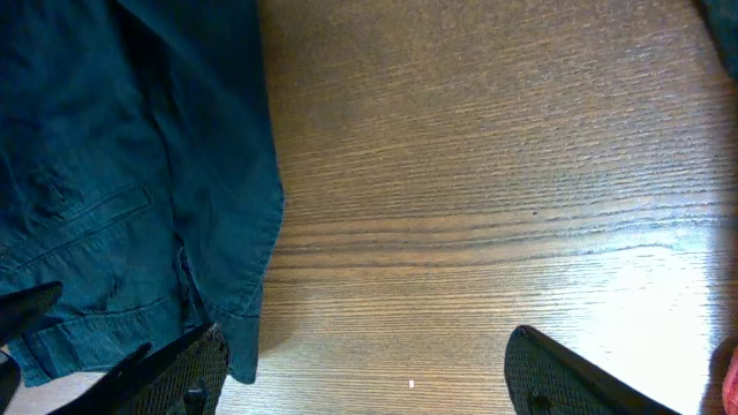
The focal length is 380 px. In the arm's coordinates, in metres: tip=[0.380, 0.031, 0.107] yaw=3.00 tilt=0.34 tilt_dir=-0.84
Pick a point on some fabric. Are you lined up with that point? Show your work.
Fabric: pixel (142, 188)
Spot straight below the gripper: (422, 226)
Gap right in the picture ≈ -0.161 m
Gap up in the picture ≈ 0.016 m
Picture right, in the arm's axes = (cos(yaw), sin(yaw)) = (cos(3.00), sin(3.00)) = (-0.990, 0.141)
Picture up, in the arm's axes = (-sin(yaw), cos(yaw)) = (-0.141, -0.990)
Move = gap right × picture right + gap up × picture up = -0.161 × (-0.990, 0.141) + 0.016 × (-0.141, -0.990) = (0.157, -0.039) m
Target = tip + move = (0.380, 0.031) + (0.157, -0.039) = (0.537, -0.008) m
Distance to move = √(0.157² + (-0.039)²) = 0.162 m
Lined up (within 0.02 m)? 0.162 ≥ 0.02, so no
